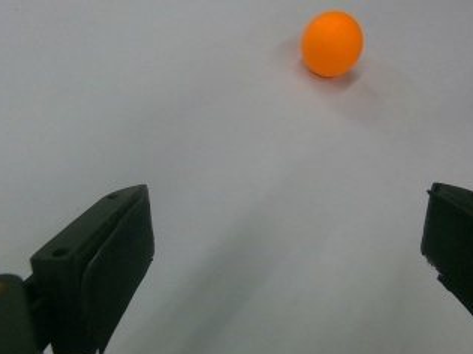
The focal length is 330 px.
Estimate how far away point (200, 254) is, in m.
0.152
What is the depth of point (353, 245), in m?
0.164
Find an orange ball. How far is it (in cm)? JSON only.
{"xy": [334, 33], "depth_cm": 19.8}
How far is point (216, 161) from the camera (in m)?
0.179
